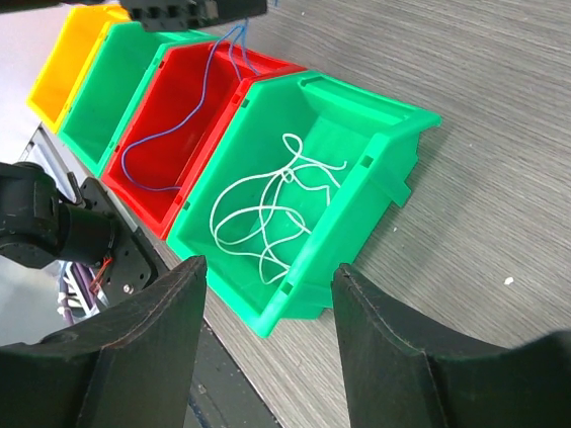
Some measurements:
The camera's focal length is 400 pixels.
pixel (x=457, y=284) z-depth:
261 mm
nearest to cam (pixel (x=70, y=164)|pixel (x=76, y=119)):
pixel (x=76, y=119)
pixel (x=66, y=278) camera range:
493 mm
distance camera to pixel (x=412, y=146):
268 mm
